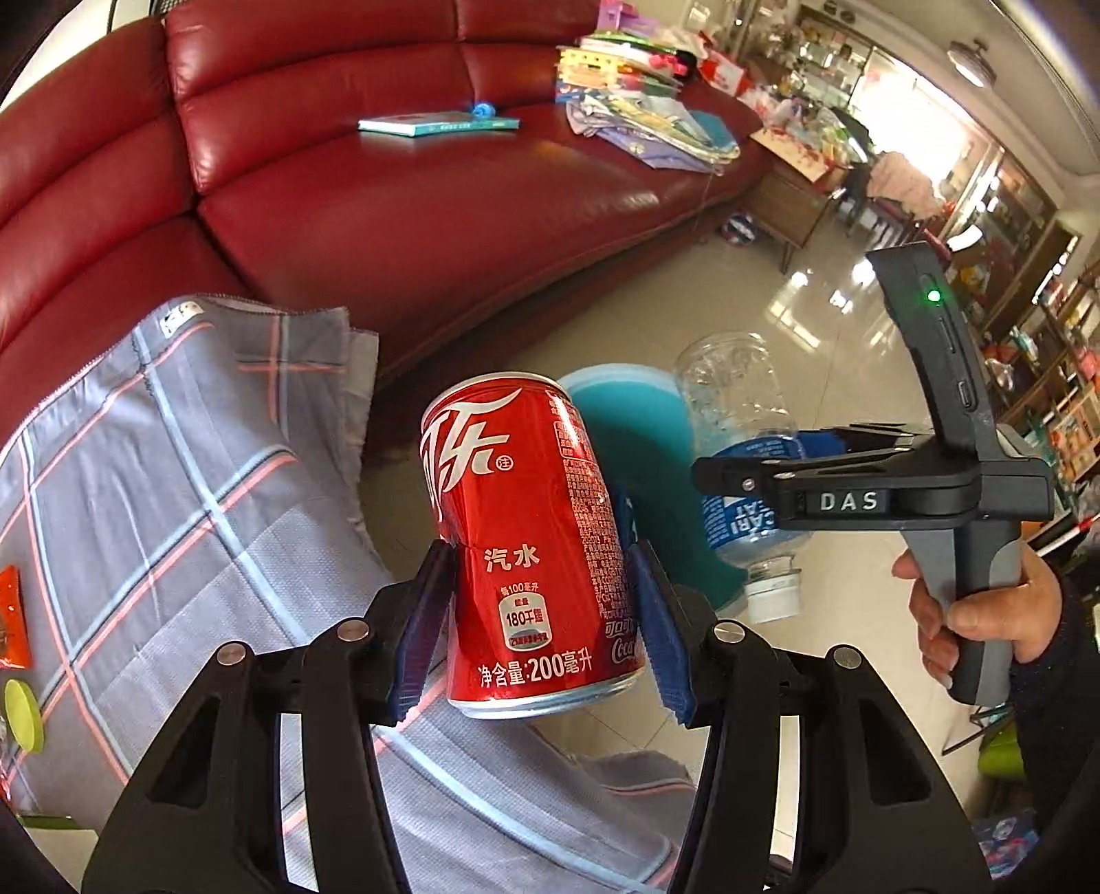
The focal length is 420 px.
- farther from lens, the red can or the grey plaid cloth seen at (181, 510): the grey plaid cloth
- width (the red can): 4 cm
